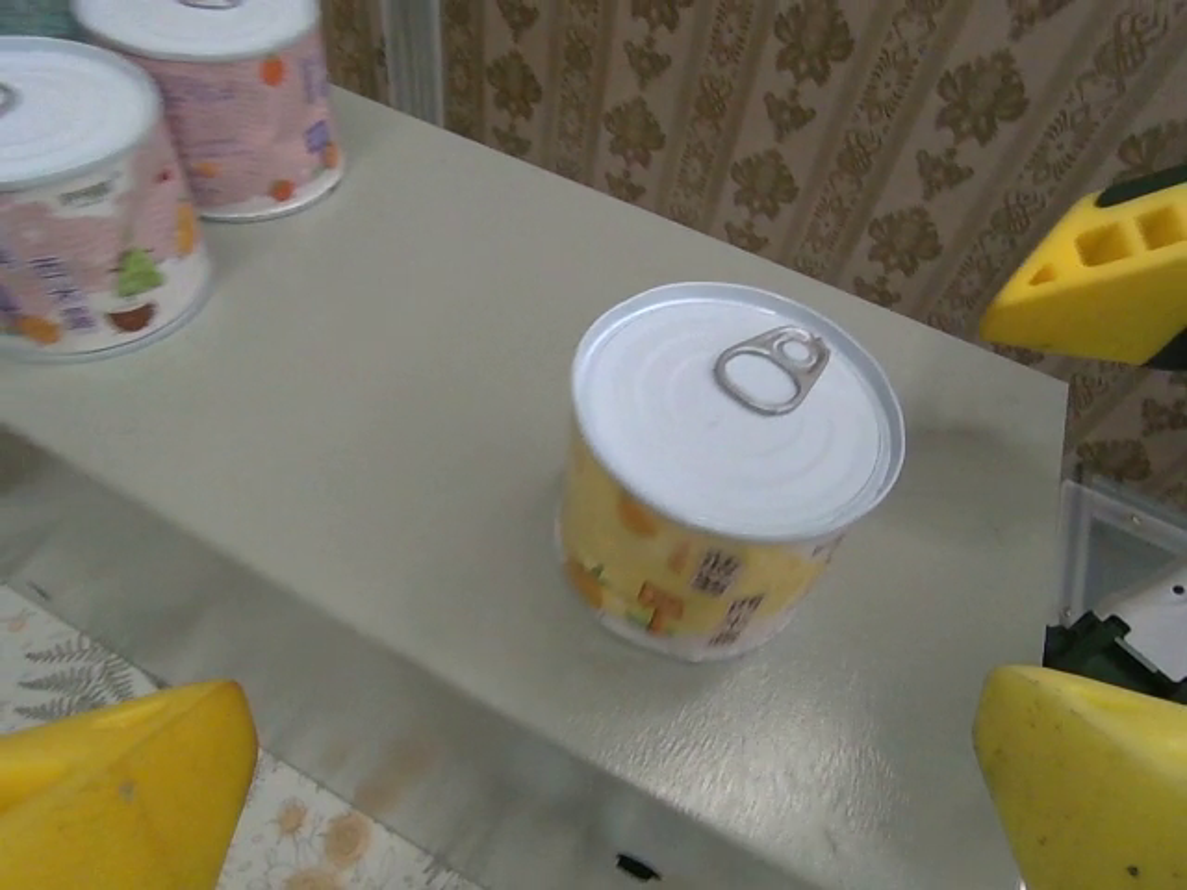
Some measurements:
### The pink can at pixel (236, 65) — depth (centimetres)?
Around 23.0 cm.

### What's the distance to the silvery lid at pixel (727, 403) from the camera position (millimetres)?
The camera is 160 mm from the silvery lid at pixel (727, 403).

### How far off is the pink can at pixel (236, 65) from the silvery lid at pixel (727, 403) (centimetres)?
approx 19.7 cm

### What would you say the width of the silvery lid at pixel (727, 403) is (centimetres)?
Just about 7.4 cm.

